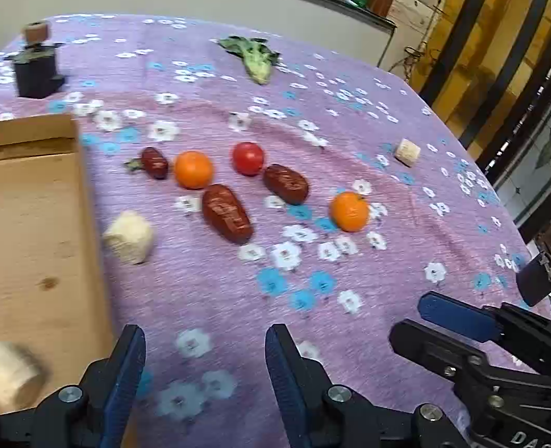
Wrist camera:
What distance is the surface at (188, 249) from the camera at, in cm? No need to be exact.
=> 22cm
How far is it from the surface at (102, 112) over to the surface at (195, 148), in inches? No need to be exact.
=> 4in
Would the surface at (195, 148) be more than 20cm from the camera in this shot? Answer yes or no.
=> Yes
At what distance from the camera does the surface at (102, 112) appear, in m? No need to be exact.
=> 0.27m
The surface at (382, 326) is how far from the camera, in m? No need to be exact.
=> 0.24m
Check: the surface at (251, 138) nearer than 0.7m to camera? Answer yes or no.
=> Yes
